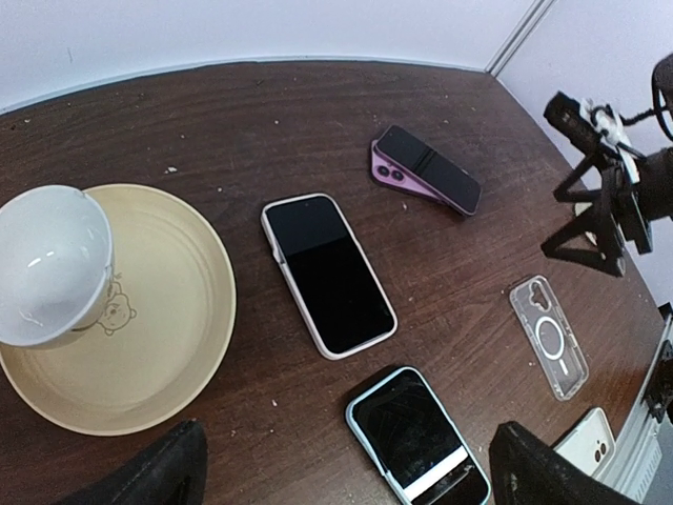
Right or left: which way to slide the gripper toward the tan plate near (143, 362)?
Left
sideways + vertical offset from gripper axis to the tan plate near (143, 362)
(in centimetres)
Left 15.0 centimetres, then down 7.2 centimetres
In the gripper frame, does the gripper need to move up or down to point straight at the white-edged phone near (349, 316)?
Down
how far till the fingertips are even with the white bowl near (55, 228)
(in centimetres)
12.9 centimetres
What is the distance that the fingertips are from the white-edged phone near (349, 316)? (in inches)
7.9 inches
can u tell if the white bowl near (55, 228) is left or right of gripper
Left
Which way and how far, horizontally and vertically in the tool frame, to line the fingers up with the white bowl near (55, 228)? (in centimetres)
Left 21.8 centimetres, then up 2.7 centimetres
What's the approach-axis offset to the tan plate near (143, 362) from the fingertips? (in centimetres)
11.0 centimetres
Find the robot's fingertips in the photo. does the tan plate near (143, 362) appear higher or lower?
Higher
